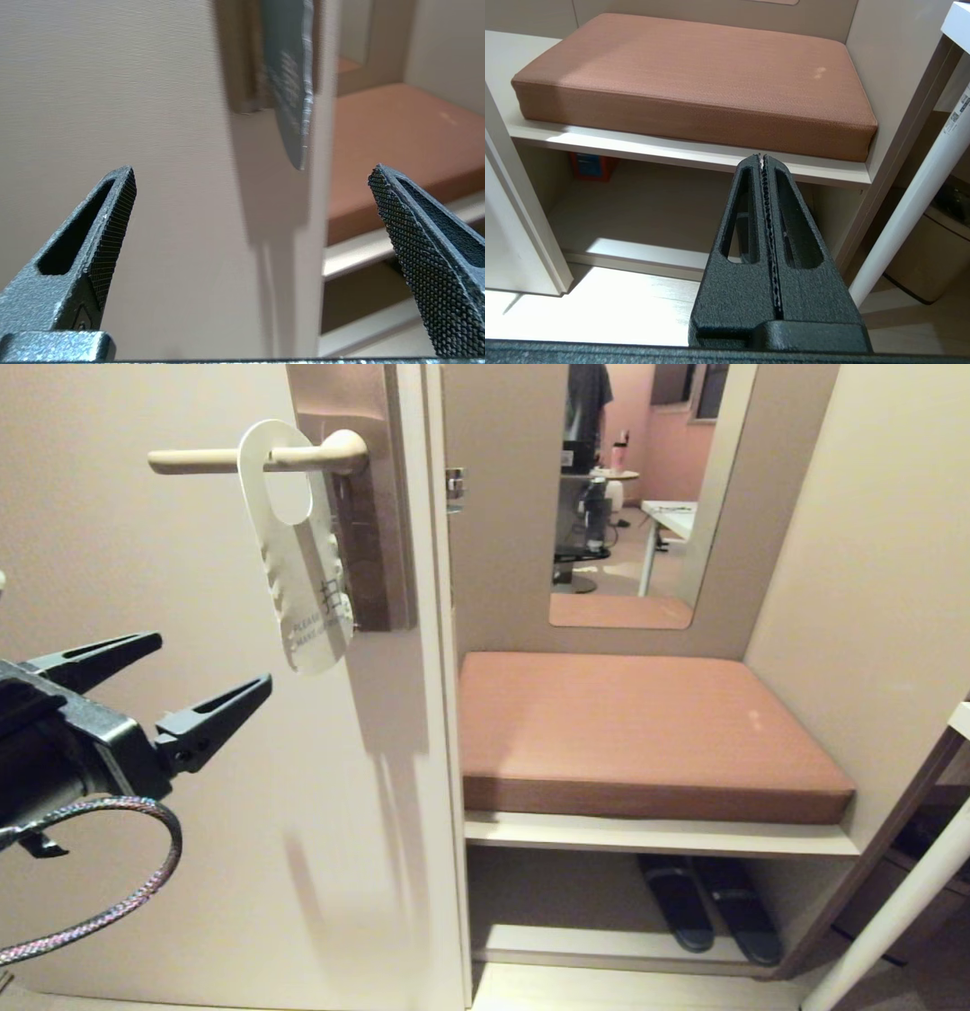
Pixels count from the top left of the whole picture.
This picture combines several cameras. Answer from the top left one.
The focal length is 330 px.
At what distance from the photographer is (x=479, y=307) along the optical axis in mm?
76

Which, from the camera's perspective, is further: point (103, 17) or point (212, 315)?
point (212, 315)

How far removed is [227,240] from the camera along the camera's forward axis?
1.156 feet

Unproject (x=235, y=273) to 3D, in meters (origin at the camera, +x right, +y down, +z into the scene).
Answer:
(-0.009, 0.108, 0.386)

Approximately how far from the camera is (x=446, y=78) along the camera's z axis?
93.4 cm

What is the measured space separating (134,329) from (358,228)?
1.622ft

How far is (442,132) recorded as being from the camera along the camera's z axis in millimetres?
812

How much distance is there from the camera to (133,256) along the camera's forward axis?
1.024ft

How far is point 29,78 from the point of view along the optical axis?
205 millimetres

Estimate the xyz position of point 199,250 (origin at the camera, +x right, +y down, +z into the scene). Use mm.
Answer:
(-47, 72, 343)

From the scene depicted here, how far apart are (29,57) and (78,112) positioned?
1.72 inches

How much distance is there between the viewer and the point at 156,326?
14.84 inches

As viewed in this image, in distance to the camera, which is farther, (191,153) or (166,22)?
(191,153)

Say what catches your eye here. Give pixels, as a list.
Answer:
- sign [293, 91]

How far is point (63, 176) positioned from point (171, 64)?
12.0cm

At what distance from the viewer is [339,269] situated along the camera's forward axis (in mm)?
649

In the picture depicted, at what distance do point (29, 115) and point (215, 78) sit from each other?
0.442 feet
